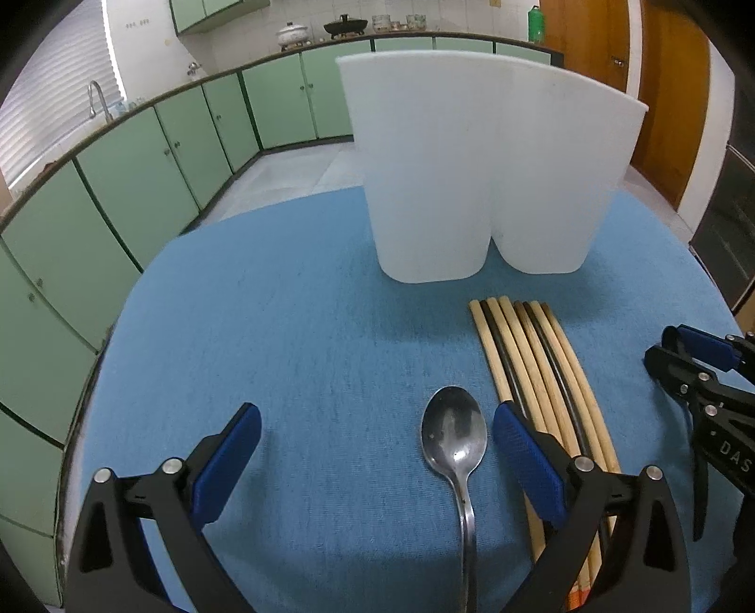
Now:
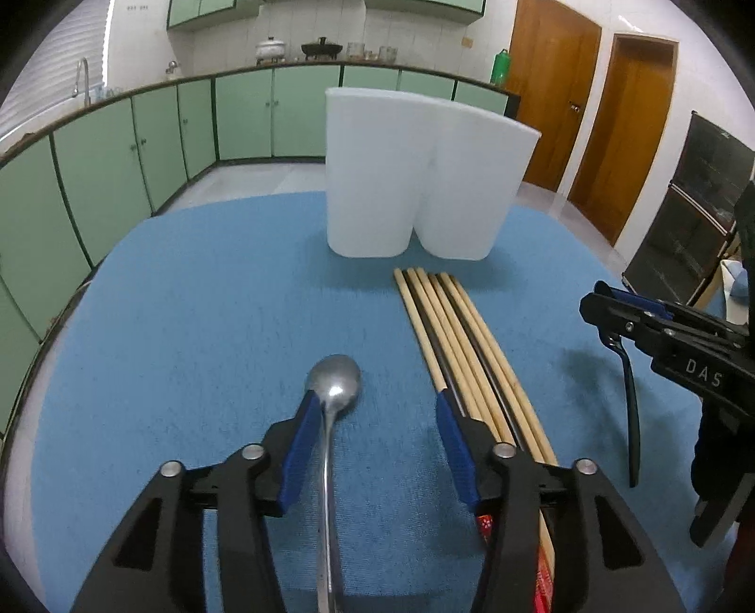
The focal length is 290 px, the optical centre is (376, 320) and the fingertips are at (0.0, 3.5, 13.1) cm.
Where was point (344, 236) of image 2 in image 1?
[397, 258]
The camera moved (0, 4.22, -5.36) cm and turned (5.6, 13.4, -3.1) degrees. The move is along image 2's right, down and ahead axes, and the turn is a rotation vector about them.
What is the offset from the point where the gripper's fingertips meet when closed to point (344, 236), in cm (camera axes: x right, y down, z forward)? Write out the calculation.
Same point in image 1: (397, 258)
Lens distortion: small
Corrected for the turn = (397, 258) rotated by (-5.6, -13.4, 3.1) degrees = (331, 286)
Disparity in y = 286 - 236 = 50 px
Pixels from centre = 286 - 320 = -34 px
Depth = (focal length * move down - pixels from centre * move ahead) / disparity = (290 * 4.22 - (-34) * (-5.36)) / 50 = (1223.8 - 182.24) / 50 = 1041.56 / 50 = 20.8 cm
Right of the camera: about -2.4 cm
Down from the camera: about -6.2 cm
Offset = (right, down, depth) - fingertips = (-2.4, -6.2, 20.8) - (0.0, 3.5, 13.1) = (-2.4, -9.7, 7.7) cm
Would the fingertips close on that exact spot? no
